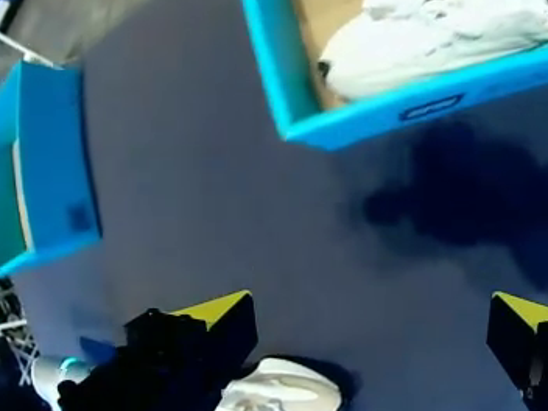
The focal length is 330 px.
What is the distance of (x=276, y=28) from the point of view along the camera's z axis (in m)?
0.246

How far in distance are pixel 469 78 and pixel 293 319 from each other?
0.321m

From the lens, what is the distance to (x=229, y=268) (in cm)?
40.4

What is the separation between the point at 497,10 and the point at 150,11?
18.75 inches

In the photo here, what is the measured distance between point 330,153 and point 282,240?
0.367ft

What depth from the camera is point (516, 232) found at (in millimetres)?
274

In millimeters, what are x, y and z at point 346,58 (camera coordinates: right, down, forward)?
(58, -127, 259)

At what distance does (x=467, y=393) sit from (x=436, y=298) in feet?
0.490

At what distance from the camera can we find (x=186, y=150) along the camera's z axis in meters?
0.411

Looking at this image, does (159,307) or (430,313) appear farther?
(159,307)

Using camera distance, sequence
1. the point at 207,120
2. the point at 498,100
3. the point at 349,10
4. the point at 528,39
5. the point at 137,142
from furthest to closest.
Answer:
the point at 137,142
the point at 207,120
the point at 349,10
the point at 498,100
the point at 528,39

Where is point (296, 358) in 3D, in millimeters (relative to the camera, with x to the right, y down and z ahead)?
(18, 194, 386)

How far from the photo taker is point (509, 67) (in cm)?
15.3

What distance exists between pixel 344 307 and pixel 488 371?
197 millimetres

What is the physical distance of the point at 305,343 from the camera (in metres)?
0.378

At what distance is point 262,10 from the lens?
0.220 meters

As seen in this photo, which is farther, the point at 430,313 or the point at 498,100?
the point at 430,313

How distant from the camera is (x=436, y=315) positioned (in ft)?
1.035

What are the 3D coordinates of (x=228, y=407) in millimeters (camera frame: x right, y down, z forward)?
(-71, 231, 331)

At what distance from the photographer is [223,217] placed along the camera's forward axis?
39.8 cm

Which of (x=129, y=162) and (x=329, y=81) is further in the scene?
(x=129, y=162)

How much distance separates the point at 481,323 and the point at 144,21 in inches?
24.64

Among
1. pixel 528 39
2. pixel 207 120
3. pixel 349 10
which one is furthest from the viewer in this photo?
pixel 207 120
